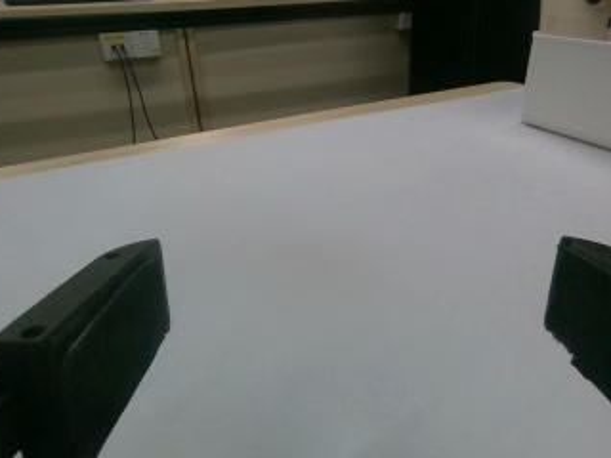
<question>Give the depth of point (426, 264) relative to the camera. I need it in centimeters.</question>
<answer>Its depth is about 25.5 cm.</answer>
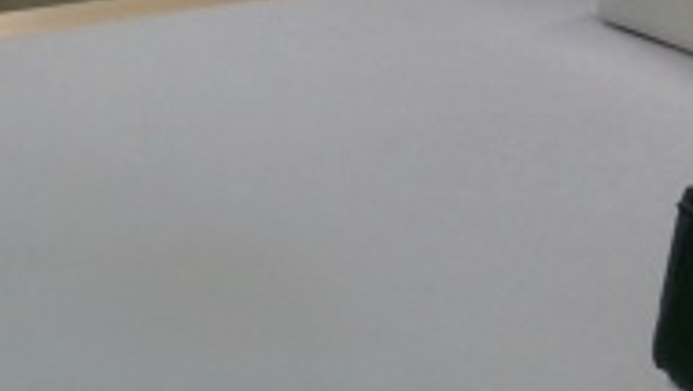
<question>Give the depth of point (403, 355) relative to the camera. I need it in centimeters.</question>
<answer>Its depth is about 24.0 cm.</answer>
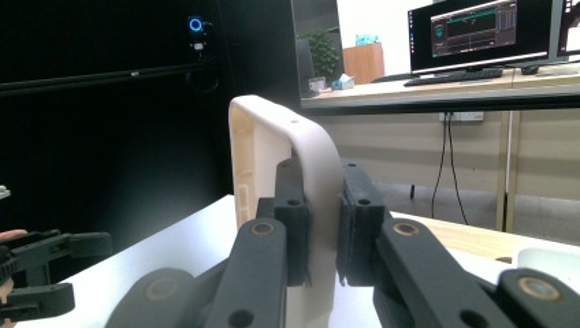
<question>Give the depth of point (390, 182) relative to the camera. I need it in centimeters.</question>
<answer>Its depth is about 161.8 cm.</answer>
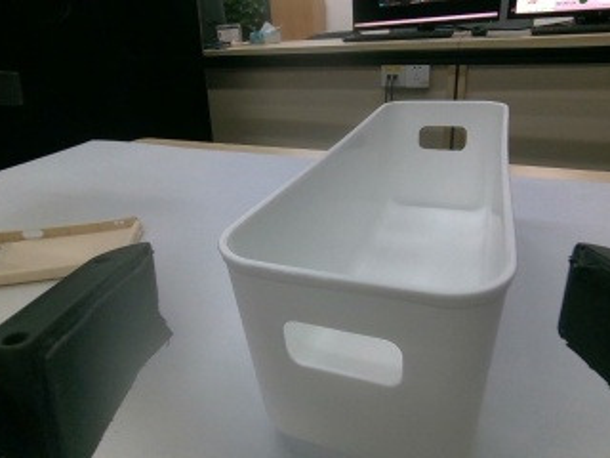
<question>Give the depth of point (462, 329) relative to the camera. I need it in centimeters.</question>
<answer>Its depth is about 11.6 cm.</answer>
